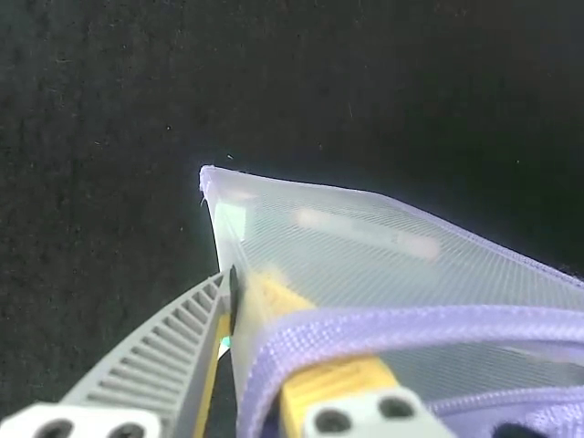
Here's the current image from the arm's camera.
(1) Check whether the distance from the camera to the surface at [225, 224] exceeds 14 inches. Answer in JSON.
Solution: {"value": false}
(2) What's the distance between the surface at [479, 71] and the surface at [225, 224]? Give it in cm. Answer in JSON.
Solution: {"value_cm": 23.3}
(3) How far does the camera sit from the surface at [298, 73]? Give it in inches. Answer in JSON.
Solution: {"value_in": 11.6}
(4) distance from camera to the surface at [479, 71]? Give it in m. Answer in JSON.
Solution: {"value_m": 0.310}
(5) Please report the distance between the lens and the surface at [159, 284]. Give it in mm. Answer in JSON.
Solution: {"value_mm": 285}
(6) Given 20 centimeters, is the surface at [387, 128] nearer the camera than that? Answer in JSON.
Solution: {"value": false}
